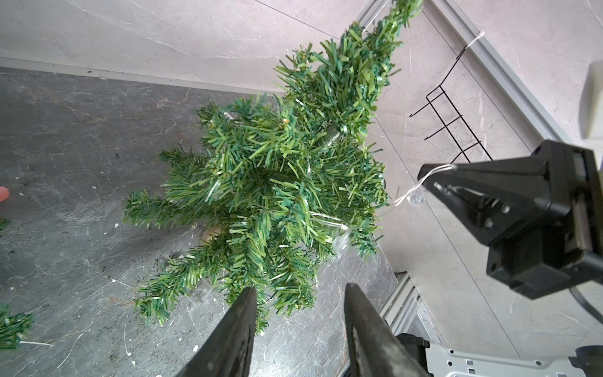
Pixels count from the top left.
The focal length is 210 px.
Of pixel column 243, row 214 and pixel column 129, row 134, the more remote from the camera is pixel column 129, row 134.
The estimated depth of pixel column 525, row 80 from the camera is 0.464 m.
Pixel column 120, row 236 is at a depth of 0.330 m.
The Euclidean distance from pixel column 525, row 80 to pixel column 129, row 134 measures 0.835 m.
